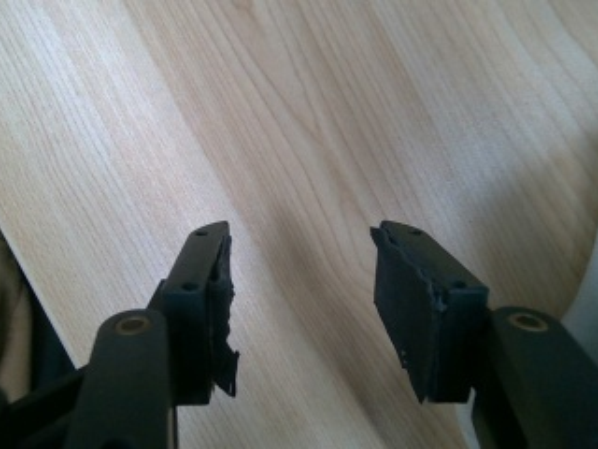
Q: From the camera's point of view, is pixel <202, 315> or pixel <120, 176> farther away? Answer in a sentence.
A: Checking pixel <120, 176> against pixel <202, 315>, the farther from the camera turns out to be pixel <120, 176>.
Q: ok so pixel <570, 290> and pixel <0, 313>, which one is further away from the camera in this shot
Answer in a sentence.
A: In terms of distance to the camera, between pixel <570, 290> and pixel <0, 313> the larger belongs to pixel <0, 313>.
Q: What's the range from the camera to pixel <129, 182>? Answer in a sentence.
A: Relative to the camera, pixel <129, 182> sits at a depth of 5.7 inches.
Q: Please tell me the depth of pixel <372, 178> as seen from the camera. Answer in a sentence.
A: Pixel <372, 178> is at a depth of 5.7 inches.
